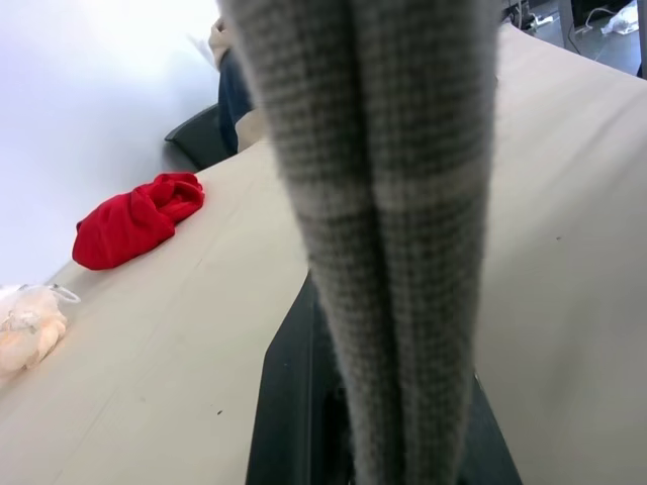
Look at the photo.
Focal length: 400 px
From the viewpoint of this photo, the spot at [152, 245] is 499 mm away.
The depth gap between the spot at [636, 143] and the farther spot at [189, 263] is 190 mm.
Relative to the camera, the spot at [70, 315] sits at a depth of 445 mm.
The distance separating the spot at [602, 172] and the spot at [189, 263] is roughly 345 mm.
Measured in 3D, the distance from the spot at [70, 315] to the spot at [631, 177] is 516 mm.
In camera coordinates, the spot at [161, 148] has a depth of 1006 mm.
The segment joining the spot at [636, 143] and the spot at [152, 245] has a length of 482 mm.
